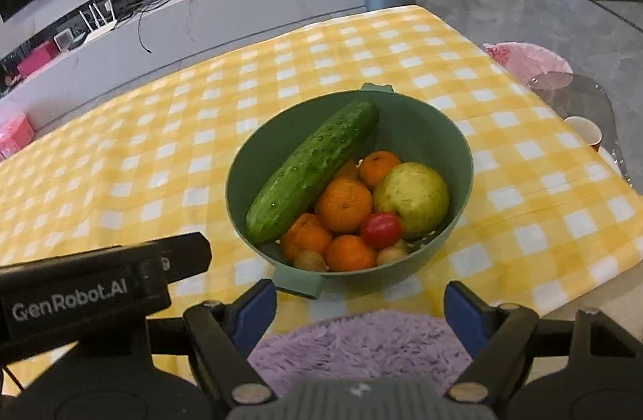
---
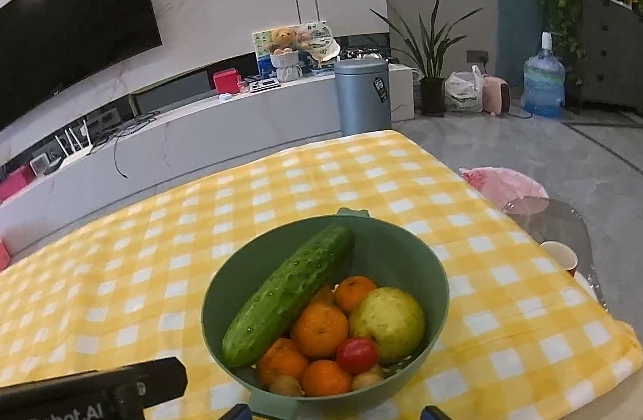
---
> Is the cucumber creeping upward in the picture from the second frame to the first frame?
Yes.
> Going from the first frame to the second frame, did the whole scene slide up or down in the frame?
Down.
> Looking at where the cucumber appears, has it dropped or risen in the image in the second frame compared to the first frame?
Dropped.
